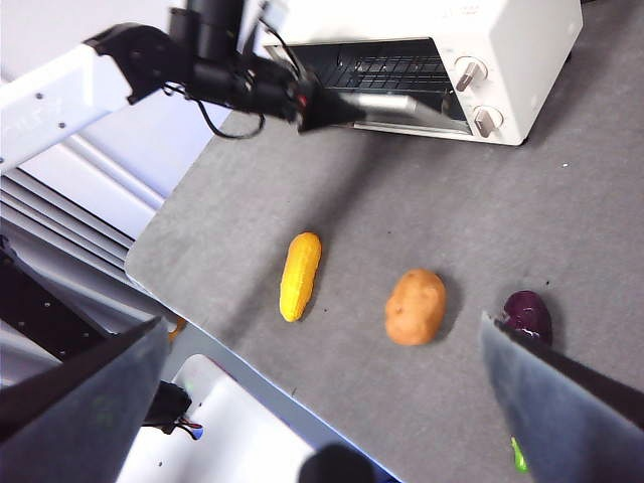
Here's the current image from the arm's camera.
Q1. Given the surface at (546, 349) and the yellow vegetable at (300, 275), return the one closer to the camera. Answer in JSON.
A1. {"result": "surface at (546, 349)"}

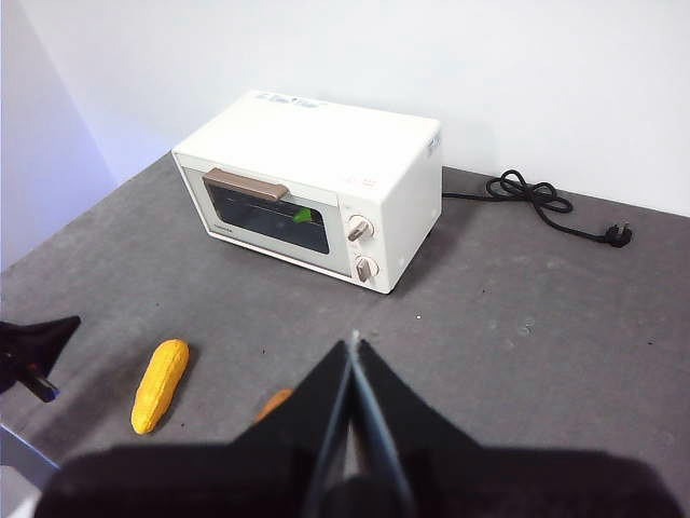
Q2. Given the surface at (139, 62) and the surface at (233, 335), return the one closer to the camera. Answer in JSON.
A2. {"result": "surface at (233, 335)"}

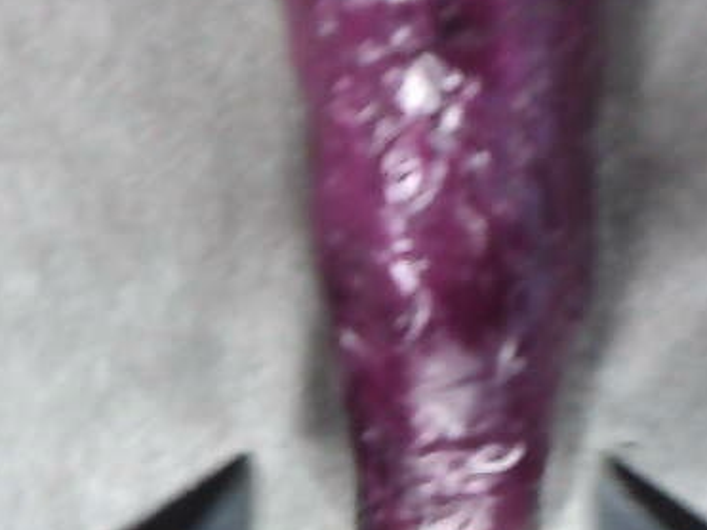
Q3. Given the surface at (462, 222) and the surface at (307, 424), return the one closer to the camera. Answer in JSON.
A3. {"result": "surface at (462, 222)"}

